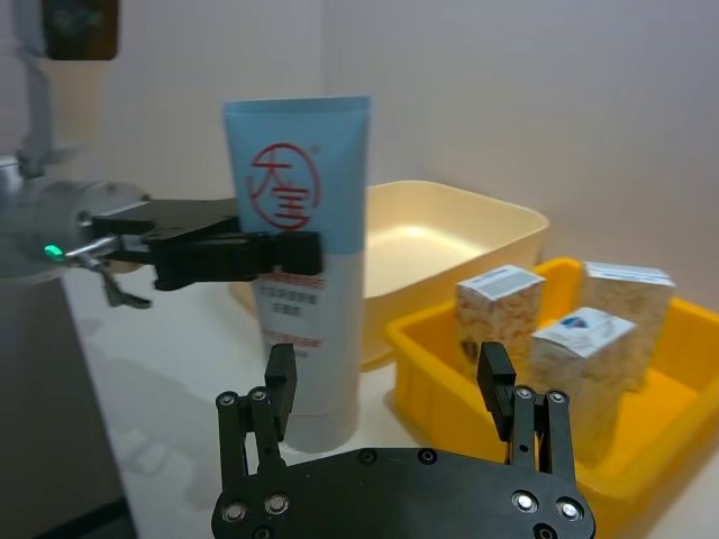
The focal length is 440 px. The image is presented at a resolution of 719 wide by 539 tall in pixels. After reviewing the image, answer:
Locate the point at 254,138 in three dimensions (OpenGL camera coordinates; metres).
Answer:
(-0.045, 0.056, -0.187)

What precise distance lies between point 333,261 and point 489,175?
46.1 cm

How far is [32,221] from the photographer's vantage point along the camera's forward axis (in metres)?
0.266

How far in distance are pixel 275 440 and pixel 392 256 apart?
0.494m

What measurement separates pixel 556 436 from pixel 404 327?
0.662 ft

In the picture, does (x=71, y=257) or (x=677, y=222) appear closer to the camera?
(x=71, y=257)

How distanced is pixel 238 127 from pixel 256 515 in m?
0.148

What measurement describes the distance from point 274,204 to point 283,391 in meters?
0.083

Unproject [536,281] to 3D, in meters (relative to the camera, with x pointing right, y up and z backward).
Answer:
(0.130, -0.009, -0.327)

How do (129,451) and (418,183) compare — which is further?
(418,183)

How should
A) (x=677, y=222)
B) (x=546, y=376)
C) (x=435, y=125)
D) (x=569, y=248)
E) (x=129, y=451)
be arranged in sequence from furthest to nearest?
(x=435, y=125) → (x=569, y=248) → (x=677, y=222) → (x=129, y=451) → (x=546, y=376)

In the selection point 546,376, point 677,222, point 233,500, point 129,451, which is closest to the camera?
point 233,500

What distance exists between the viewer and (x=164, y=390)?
36.7 centimetres

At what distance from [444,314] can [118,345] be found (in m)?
0.309

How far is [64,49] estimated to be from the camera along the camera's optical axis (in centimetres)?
22.0

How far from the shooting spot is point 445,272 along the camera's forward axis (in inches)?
15.77

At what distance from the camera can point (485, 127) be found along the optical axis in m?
0.587

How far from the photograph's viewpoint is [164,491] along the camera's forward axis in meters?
0.284

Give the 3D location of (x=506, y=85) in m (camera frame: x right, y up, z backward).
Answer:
(0.180, 0.229, -0.546)

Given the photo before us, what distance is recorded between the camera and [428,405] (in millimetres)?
311

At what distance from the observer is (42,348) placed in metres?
0.728

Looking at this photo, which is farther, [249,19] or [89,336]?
[249,19]

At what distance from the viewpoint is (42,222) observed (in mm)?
262
